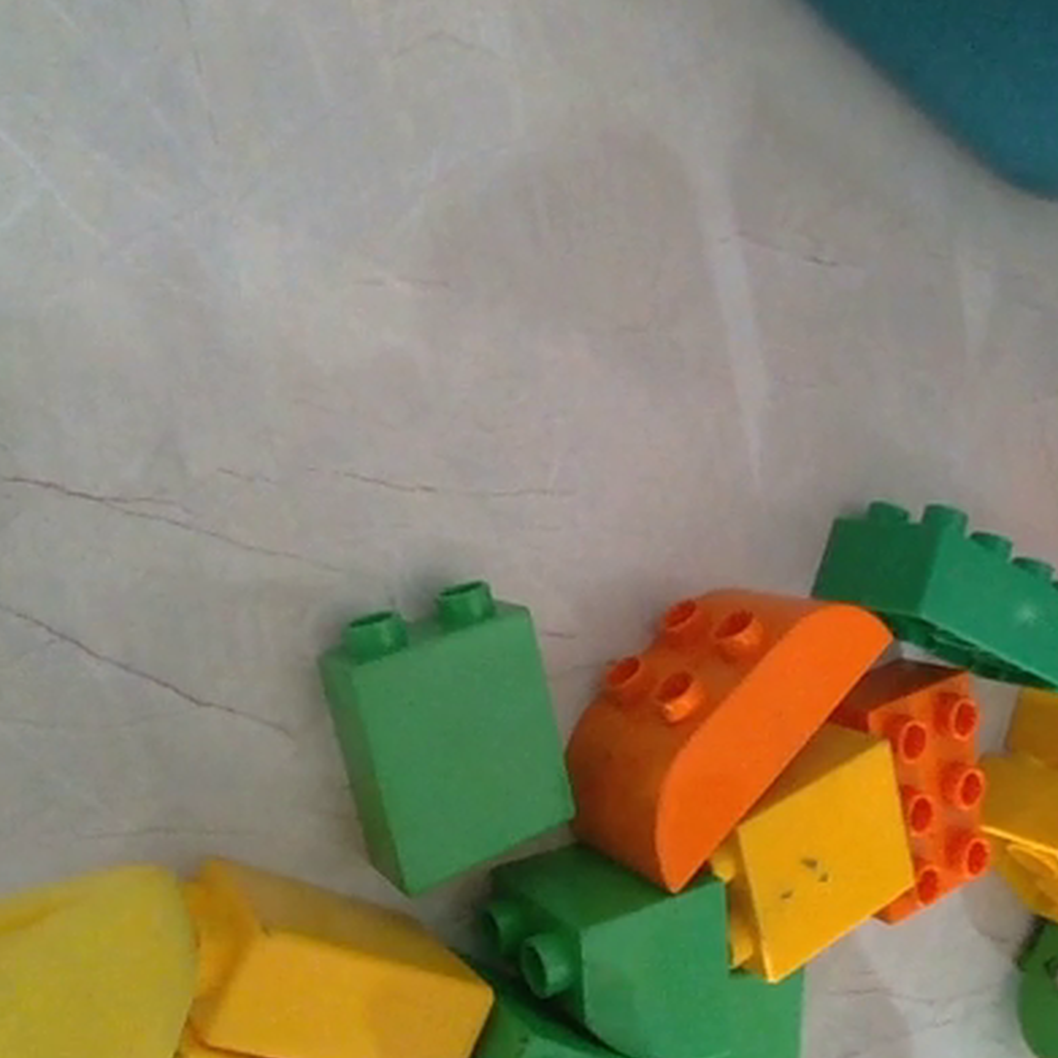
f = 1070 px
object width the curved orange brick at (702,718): 34 millimeters
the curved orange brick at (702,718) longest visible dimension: 57 millimeters
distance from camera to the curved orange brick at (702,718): 177 millimeters
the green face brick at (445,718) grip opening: 33 millimeters
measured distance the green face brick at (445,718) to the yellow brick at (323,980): 41 millimeters
